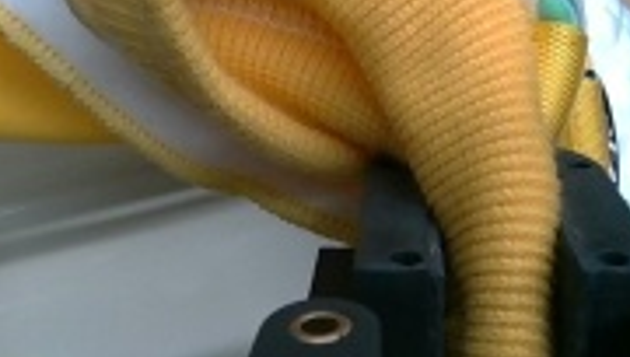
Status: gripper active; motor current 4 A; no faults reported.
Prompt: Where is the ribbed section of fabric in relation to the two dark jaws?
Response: Between the two jaws

Prompt: the point at x=418, y=204 further than 6.8 centimetres from cam
Return a boolean.
Response: true

Prompt: Judging from the image, how far is the point at x=505, y=71 from the spot at x=432, y=92, in cm?
Response: 0.9 centimetres

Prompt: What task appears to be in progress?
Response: A gripper appears to be grasping and handling a piece of fabric.

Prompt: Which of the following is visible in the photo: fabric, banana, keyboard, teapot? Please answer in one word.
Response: Fabric

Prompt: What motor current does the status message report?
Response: 4 A

